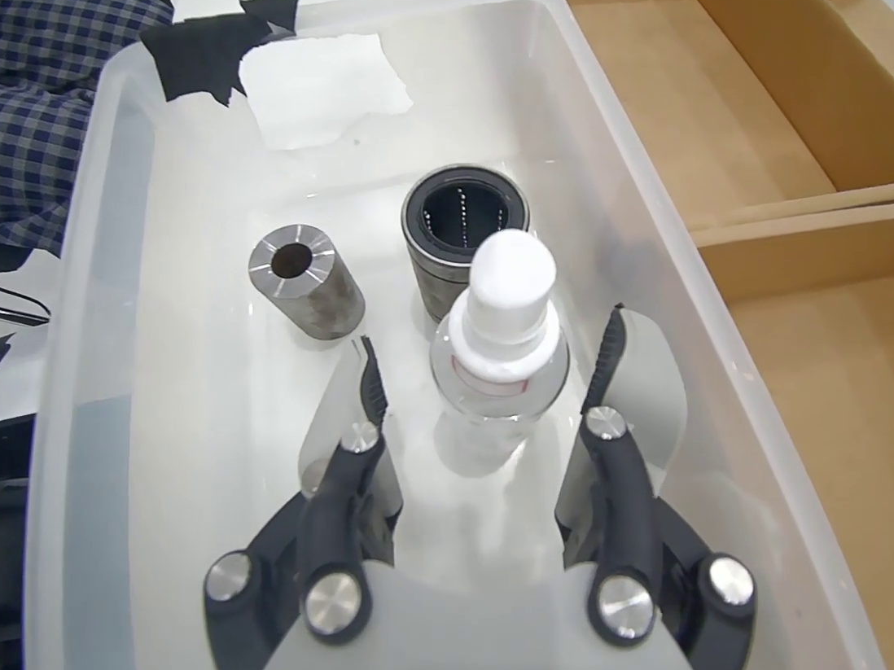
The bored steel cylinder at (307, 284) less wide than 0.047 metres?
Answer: Yes
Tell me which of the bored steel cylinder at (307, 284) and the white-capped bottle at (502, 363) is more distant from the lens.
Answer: The bored steel cylinder
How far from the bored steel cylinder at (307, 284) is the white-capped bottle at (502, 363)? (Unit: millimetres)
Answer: 115 millimetres
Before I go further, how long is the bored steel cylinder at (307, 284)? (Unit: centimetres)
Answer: 5.9 centimetres
